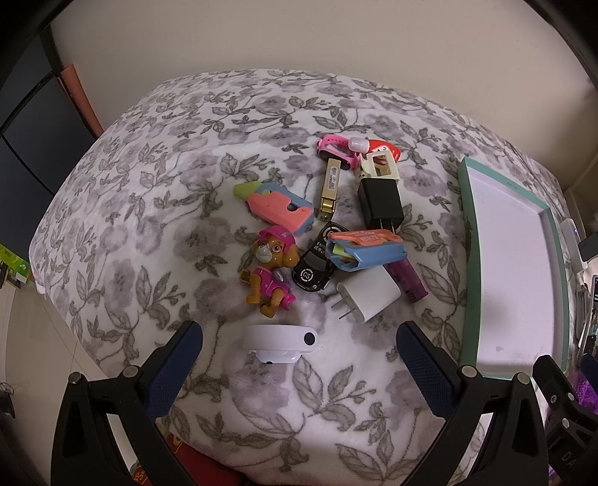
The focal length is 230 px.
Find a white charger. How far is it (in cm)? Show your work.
Pixel: (370, 289)
Edge pixels: (350, 276), (377, 314)
Apparent size = √((377 − 350)² + (314 − 276)²) = 47 px
Real size ≈ 4.1 cm
Distance from the camera = focal length × real size ÷ apparent size = 230 × 4.1 ÷ 47 = 20.1 cm
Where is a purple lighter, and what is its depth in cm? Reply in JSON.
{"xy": [401, 270], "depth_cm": 21.2}
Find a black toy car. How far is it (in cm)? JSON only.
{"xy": [314, 268], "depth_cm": 20.9}
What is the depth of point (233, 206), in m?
0.262
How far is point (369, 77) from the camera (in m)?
0.395
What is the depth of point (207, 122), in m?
0.350
